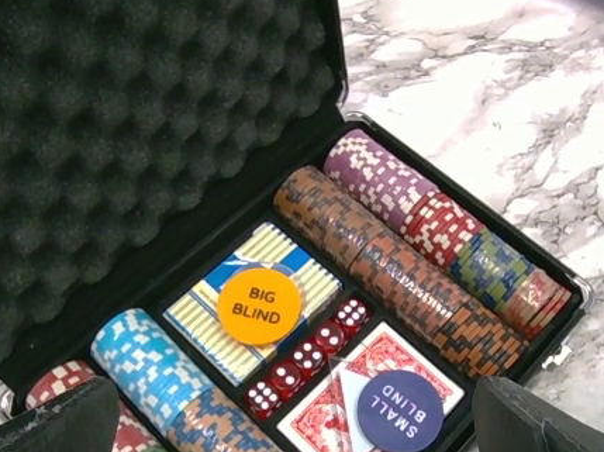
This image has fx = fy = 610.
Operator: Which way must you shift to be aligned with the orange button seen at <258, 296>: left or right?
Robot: Left.
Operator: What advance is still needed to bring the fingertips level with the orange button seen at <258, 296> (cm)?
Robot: Approximately 15.8 cm.
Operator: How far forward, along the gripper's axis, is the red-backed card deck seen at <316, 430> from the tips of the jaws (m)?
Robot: Approximately 0.089 m.
